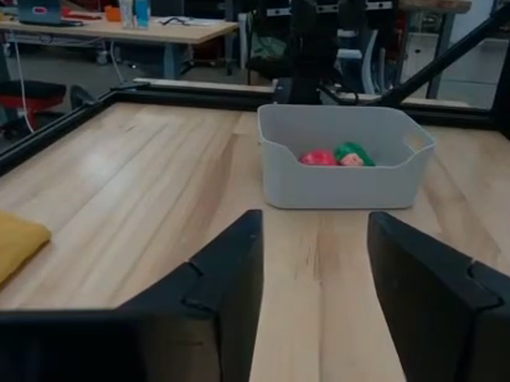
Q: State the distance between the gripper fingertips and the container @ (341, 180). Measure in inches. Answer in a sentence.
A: Distance from the claw tips to the container @ (341, 180) is estimated at 13.3 in.
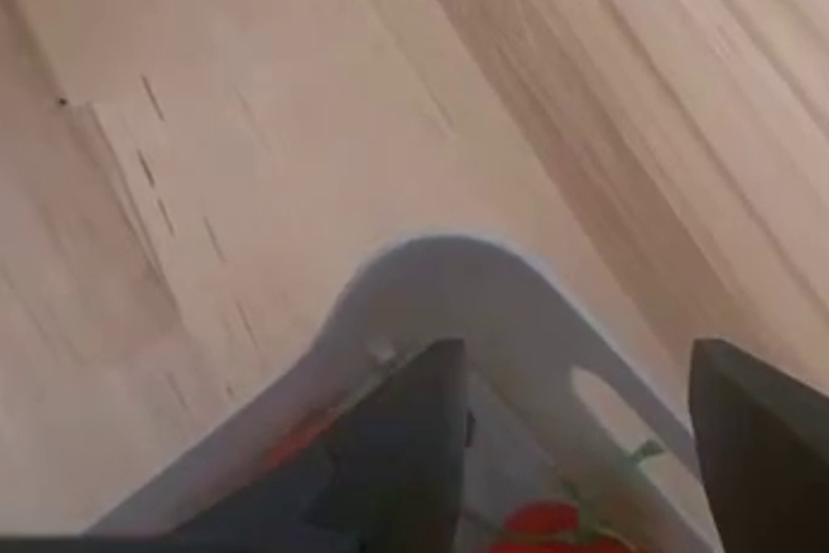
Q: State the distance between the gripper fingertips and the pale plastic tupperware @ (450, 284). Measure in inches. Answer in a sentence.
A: Distance from the claw tips to the pale plastic tupperware @ (450, 284) is estimated at 1.8 in.
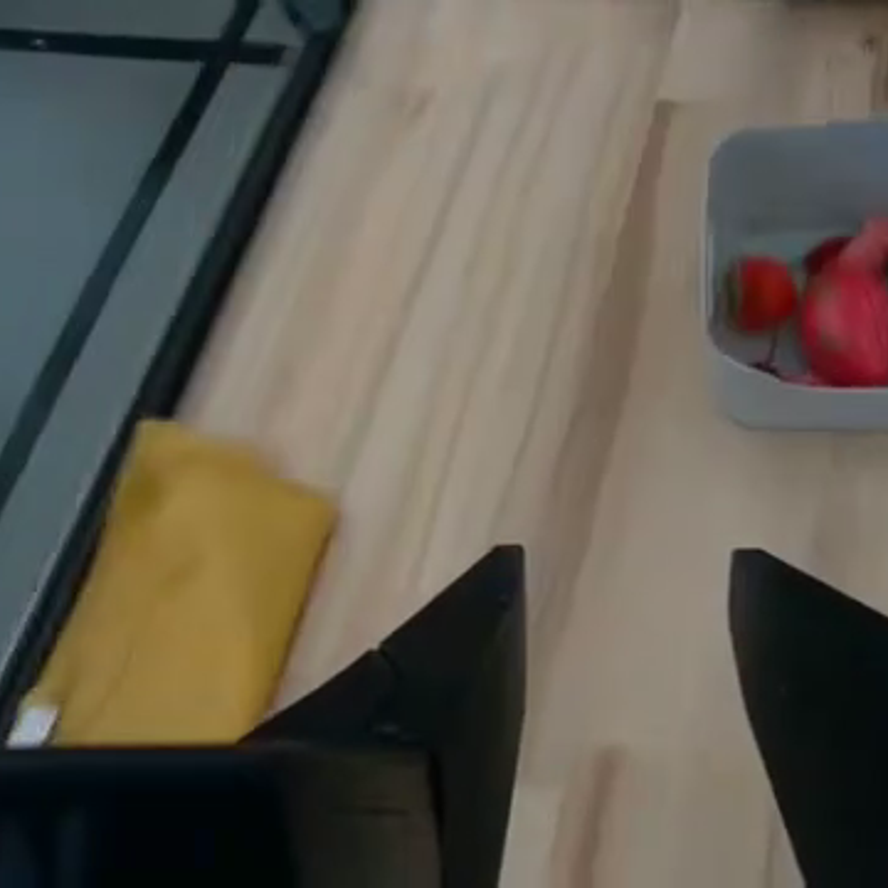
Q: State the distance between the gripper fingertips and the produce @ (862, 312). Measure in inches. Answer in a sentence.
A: Distance from the claw tips to the produce @ (862, 312) is estimated at 13.2 in.
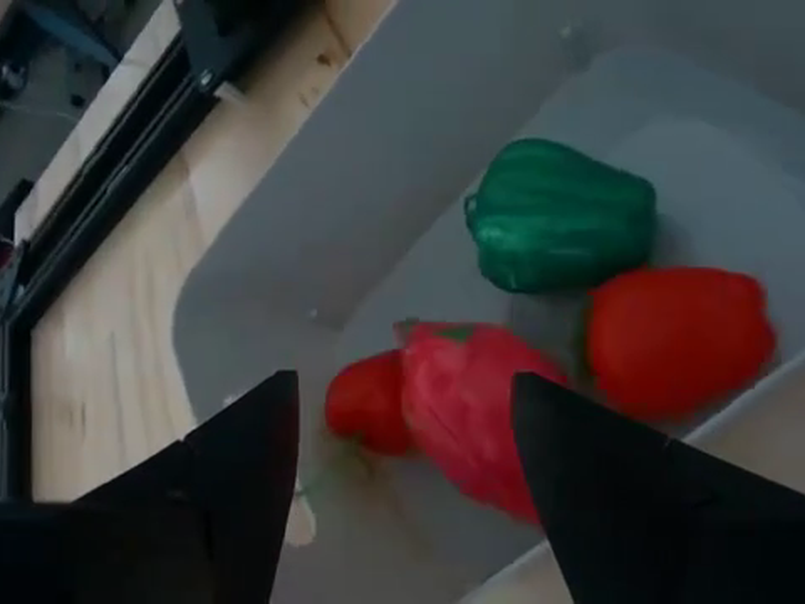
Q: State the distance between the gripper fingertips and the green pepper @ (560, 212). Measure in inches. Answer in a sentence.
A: Distance from the claw tips to the green pepper @ (560, 212) is estimated at 3.5 in.
